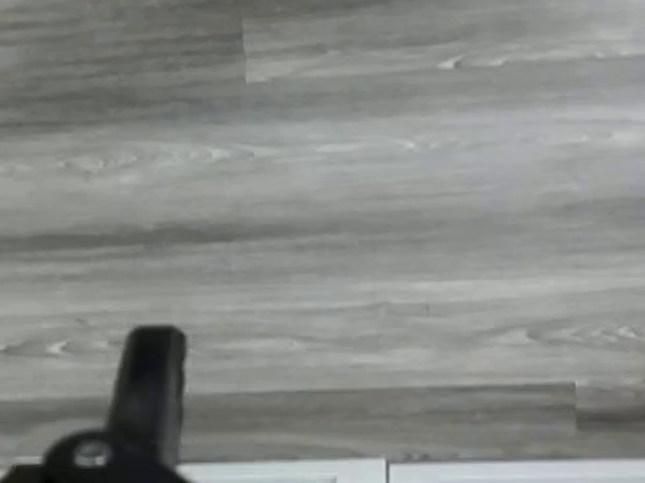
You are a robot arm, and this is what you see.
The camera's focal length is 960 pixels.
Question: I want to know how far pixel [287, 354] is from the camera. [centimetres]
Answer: 145.1 cm

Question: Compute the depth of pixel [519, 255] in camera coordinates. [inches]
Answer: 55.7 in

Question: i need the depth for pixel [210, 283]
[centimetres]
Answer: 144.6 cm

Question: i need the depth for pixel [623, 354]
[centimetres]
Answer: 142.2 cm

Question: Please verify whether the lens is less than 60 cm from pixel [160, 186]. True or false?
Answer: false

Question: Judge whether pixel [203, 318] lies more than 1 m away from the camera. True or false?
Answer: true

